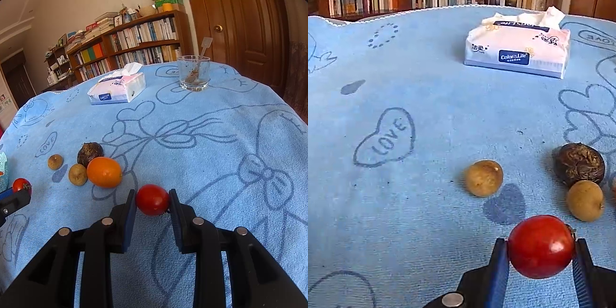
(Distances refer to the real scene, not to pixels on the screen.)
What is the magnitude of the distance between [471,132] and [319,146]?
0.504 ft

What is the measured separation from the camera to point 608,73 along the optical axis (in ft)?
1.10

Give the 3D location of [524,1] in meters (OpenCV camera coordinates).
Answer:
(0.237, -0.697, 1.115)

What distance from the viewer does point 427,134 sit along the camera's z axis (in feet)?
0.84

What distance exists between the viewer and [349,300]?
0.480 feet

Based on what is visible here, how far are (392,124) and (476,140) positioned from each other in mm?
87

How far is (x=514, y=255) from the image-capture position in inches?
4.40

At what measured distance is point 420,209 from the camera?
0.20m

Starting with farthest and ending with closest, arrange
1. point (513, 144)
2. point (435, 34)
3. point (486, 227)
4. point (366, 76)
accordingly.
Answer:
point (435, 34), point (366, 76), point (513, 144), point (486, 227)

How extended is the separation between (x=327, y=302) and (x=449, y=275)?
0.08 meters

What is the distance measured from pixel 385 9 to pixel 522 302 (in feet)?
5.74

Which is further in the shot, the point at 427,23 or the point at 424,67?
the point at 427,23

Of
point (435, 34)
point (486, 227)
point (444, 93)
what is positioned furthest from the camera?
point (435, 34)

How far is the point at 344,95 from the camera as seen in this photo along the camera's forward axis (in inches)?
12.48

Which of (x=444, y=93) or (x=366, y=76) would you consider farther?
(x=366, y=76)

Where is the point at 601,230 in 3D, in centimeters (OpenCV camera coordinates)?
(9.4, 5.3, 16.9)

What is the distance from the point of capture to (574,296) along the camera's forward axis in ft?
0.45

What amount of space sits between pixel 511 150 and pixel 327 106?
223 millimetres

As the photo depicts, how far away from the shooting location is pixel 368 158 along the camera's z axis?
0.24 m

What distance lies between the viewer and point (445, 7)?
1.591ft

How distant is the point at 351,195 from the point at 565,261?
167 mm

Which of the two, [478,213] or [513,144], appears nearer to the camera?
[478,213]

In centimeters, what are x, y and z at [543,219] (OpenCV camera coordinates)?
(3.4, 2.8, 11.2)
